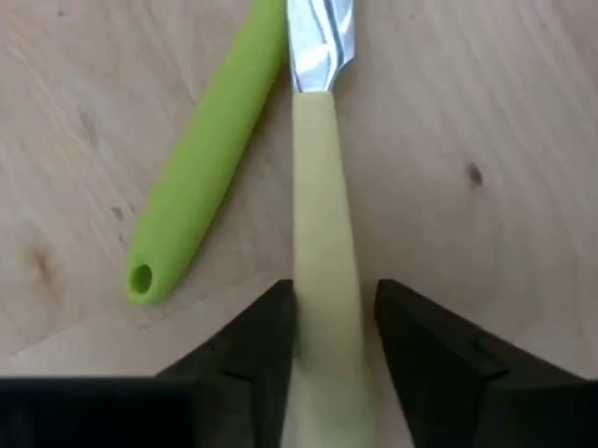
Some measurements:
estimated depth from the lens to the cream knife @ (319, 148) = 9.0 centimeters
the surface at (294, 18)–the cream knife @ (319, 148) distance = 3.0 centimeters
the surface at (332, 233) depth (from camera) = 8.7 centimeters
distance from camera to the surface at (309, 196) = 8.9 centimeters
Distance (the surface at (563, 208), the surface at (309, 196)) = 5.2 centimeters
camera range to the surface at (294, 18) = 9.1 centimeters
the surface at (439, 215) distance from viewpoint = 8.3 centimeters
